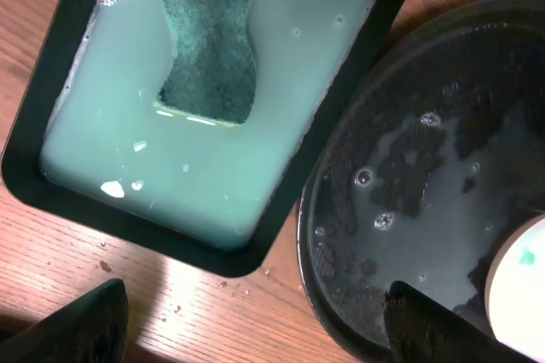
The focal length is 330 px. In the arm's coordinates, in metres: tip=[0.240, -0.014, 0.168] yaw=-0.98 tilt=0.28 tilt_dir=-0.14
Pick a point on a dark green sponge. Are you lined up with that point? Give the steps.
Dark green sponge: at (210, 84)
Where the gripper would land: (214, 171)
Error right in the picture ≈ -0.002 m
Error up in the picture ≈ 0.067 m
Picture right, in the arm's axes = (cos(yaw), sin(yaw)) = (cos(-0.98), sin(-0.98)) = (0.557, -0.830)
Picture up, in the arm's axes = (-sin(yaw), cos(yaw)) = (0.830, 0.557)
Move = error right × picture right + error up × picture up = -0.002 × (0.557, -0.830) + 0.067 × (0.830, 0.557) = (0.054, 0.039) m
Target = tip + move = (0.240, -0.014) + (0.054, 0.039) = (0.294, 0.025) m
Distance to move = √(0.054² + 0.039²) = 0.067 m
Lined up (within 0.02 m)? 0.067 ≥ 0.02, so no
